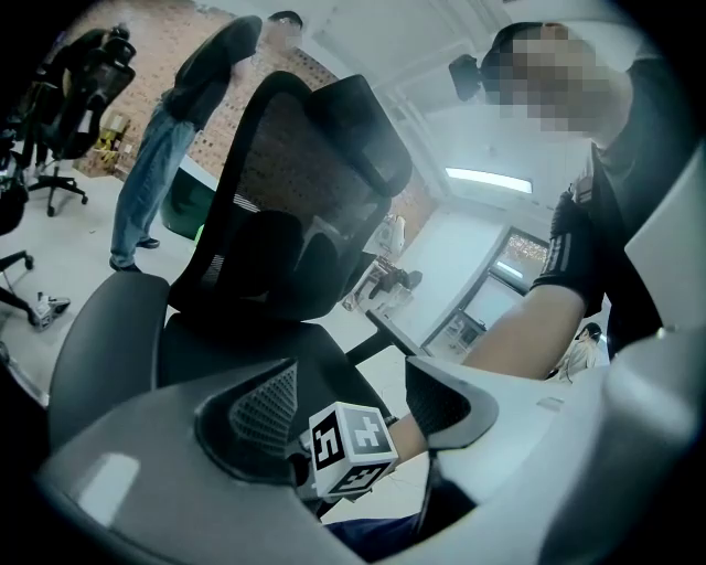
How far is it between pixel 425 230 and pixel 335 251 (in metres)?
3.088

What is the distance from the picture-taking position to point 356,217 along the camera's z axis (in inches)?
19.59

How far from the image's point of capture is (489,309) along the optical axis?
2.145 meters

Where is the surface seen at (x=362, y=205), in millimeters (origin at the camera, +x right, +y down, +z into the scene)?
(28, -230, 486)

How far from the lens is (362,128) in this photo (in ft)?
1.076

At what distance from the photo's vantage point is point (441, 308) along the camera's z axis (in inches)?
94.57

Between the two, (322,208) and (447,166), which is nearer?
(322,208)

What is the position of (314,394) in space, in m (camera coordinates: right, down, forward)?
(-0.092, 0.275, 0.349)

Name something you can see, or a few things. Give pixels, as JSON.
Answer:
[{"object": "tall black mesh backrest", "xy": [298, 166]}]

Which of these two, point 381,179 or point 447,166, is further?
point 447,166

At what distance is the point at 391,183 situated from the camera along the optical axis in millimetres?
442

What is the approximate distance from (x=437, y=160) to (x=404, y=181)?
106.15 inches

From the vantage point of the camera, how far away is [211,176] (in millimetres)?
1396

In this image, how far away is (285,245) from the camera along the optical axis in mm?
385

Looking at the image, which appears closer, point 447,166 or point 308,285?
point 308,285

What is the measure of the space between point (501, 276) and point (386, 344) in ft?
8.908

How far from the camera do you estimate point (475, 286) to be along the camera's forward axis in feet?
7.633

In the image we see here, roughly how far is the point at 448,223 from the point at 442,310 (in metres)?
1.609
